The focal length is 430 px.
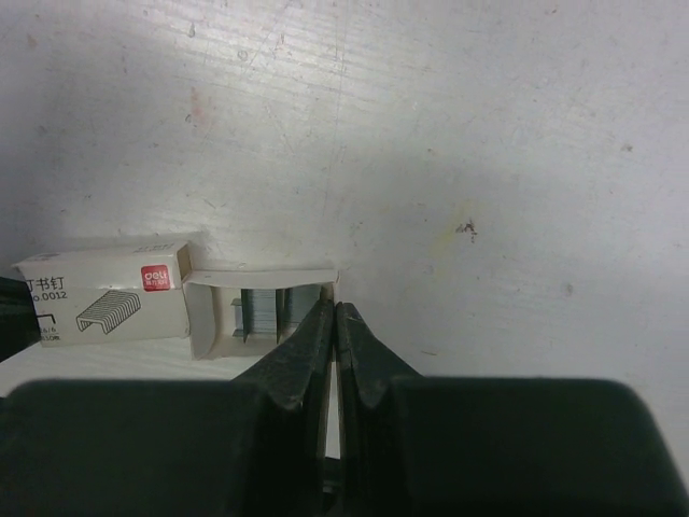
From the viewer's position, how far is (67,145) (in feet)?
0.462

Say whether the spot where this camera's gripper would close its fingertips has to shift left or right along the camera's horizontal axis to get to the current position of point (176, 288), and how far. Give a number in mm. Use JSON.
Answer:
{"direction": "left", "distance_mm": 51}

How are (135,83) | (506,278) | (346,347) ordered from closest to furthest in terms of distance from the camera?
1. (346,347)
2. (135,83)
3. (506,278)

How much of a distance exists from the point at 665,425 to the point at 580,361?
0.051 m

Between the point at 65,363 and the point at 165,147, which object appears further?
the point at 65,363

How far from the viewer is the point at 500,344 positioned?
0.163m

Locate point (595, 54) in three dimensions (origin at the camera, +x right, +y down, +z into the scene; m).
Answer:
(0.082, -0.066, 0.136)

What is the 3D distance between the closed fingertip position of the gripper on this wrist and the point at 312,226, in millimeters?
30

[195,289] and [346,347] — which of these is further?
[195,289]

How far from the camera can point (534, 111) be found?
0.140 metres

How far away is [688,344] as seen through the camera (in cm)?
16.5

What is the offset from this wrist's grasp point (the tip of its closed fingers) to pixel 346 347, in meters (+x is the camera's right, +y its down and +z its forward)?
(0.004, 0.002, -0.050)

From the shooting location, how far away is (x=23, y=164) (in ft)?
0.466

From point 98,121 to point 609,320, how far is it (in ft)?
0.648

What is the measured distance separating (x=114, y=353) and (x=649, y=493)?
6.80 inches

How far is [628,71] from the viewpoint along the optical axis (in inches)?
5.42

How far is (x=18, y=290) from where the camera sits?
0.139 m

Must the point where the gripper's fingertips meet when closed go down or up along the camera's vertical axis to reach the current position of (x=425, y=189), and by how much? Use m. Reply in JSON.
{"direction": "up", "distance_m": 0.042}

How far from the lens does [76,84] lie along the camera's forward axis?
0.136 metres

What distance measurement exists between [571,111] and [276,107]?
98 mm

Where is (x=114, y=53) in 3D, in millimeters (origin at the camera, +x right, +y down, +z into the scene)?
(-72, -65, 133)

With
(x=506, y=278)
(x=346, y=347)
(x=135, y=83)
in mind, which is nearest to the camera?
(x=346, y=347)

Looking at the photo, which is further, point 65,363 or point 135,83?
point 65,363

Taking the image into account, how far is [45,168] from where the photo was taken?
14.3 cm

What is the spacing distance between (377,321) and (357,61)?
91 mm

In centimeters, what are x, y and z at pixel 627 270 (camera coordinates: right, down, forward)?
(10.6, 0.5, 15.6)

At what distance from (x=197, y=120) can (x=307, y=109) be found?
0.120ft
